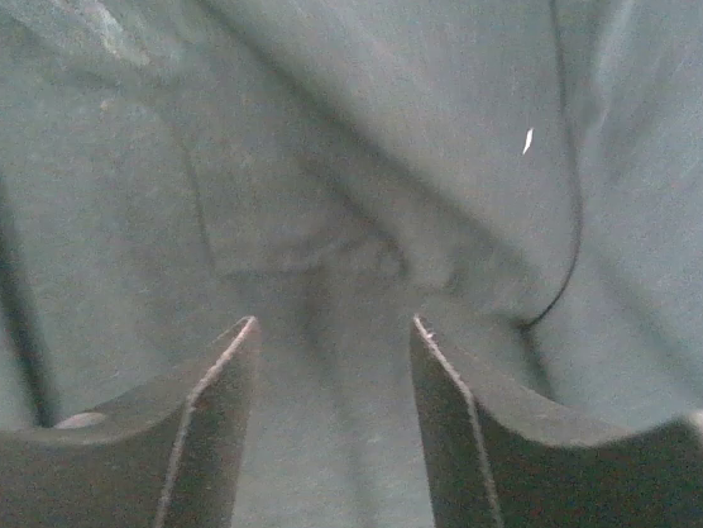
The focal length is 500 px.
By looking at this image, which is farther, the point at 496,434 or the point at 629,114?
the point at 629,114

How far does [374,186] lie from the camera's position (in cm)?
20.0

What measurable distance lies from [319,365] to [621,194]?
14.2 cm

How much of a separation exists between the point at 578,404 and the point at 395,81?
0.155 meters

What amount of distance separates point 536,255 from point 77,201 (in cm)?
18.7

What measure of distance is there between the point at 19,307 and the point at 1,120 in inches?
2.95

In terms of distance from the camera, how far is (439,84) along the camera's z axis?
19.6cm

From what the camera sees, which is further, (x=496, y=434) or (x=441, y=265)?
(x=441, y=265)

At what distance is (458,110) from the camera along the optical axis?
197mm

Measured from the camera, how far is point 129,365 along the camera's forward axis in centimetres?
20.4

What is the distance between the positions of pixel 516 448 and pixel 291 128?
0.523ft

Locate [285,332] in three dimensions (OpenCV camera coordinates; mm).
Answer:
(-28, 28, 205)

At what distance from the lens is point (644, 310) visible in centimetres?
21.0

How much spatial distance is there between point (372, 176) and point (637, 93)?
0.111m

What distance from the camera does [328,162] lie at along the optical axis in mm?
198

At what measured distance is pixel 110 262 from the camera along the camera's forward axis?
199mm

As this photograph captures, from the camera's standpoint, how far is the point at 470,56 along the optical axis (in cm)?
19.5

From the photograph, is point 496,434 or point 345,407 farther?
point 345,407

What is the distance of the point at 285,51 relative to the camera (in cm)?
19.1

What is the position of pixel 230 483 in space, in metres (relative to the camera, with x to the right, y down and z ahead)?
(-0.028, 0.051, 0.115)

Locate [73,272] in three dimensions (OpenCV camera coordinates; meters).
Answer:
(-0.114, 0.004, 0.199)
